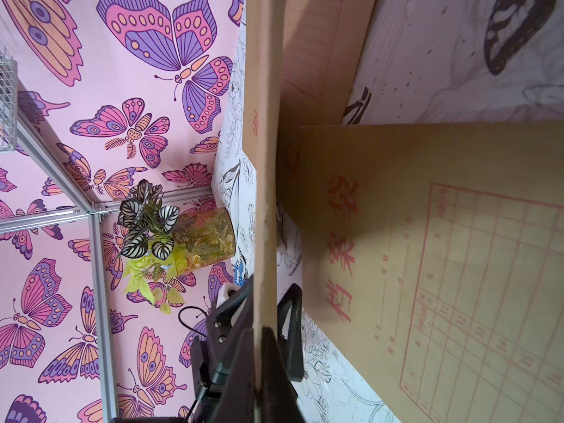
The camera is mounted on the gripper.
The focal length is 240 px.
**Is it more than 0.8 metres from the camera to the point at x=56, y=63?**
no

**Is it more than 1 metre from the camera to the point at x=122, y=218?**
no

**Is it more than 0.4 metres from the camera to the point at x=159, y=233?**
yes

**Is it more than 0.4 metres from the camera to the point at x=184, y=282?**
yes

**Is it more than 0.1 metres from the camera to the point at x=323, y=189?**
yes

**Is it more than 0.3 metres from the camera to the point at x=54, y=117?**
yes

